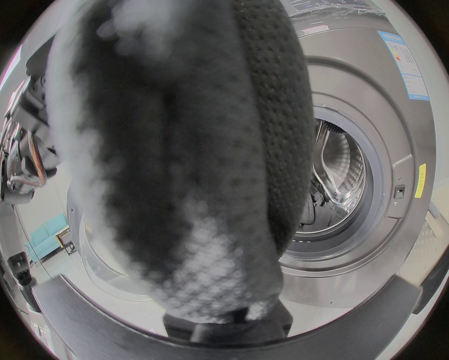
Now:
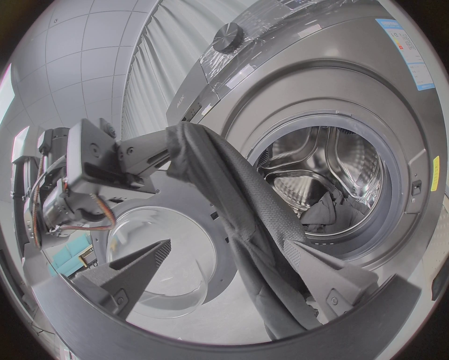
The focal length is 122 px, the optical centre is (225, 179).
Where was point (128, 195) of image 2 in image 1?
moved
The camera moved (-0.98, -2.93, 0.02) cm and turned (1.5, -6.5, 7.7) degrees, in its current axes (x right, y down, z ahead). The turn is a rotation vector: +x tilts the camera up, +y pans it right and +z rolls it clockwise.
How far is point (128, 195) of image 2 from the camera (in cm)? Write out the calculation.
In image 1: it moved, so can't triangulate
Estimated depth ≈ 9.8 cm
